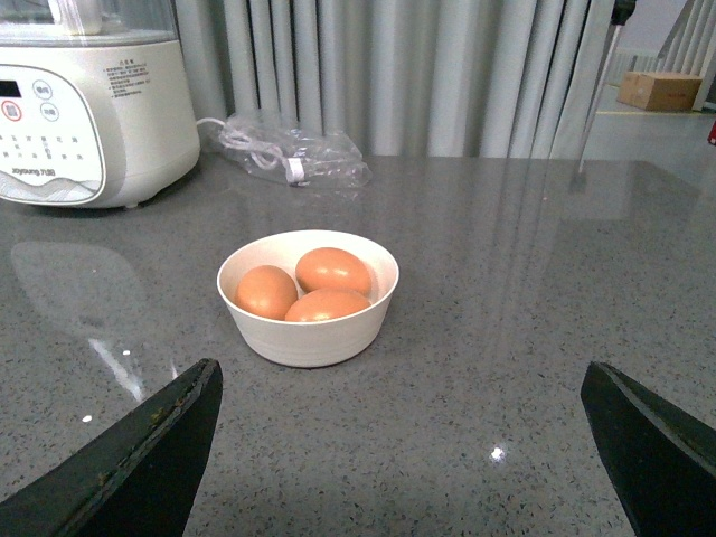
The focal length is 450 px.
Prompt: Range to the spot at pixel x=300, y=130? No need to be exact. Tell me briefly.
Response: Maybe 25 inches.

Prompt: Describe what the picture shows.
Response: A white bowl holding brown eggs sits on a speckled dark gray tabletop between two black gripper fingers, with a white kitchen appliance, a clear plastic bag with a white cord, and pale curtains behind it.

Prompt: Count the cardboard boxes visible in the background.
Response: There is one cardboard box.

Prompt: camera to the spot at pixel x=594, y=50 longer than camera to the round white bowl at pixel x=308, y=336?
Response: yes

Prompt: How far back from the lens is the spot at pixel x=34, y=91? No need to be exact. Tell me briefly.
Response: Approximately 16 inches.

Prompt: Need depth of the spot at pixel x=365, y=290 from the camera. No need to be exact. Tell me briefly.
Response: 12 inches from the camera.

